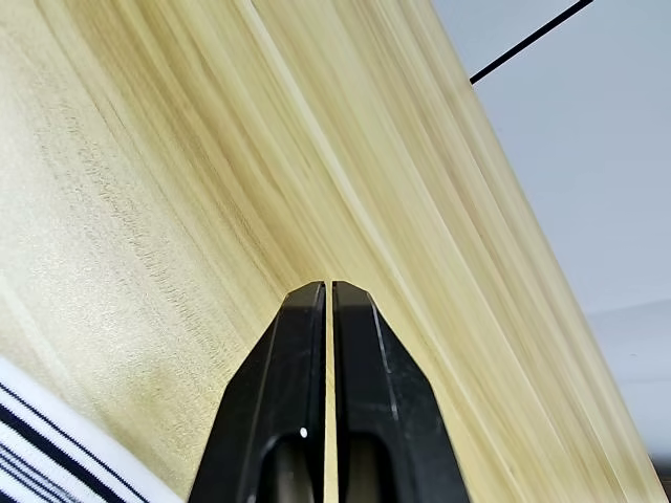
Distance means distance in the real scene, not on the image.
1. Between the spot at pixel <100, 159> and the spot at pixel <282, 325>, how far is it?
about 12.2 centimetres
2. which is deeper the spot at pixel <176, 325> or the spot at pixel <312, 292>
the spot at pixel <176, 325>
3. Estimate the distance that separates the spot at pixel <283, 40> and the spot at pixel <312, 292>.
about 24.4 centimetres
4. is the camera less than 4 centimetres away from the spot at pixel <282, 325>
nope
5. Can you tell how much farther the camera is from the spot at pixel <555, 314> than from the spot at pixel <100, 159>?
about 37.9 centimetres
6. Is the spot at pixel <283, 40> out past 18 centimetres from the camera?
yep
7. What's the distance between the spot at pixel <176, 325> and the spot at pixel <555, 314>?
about 57.0 centimetres
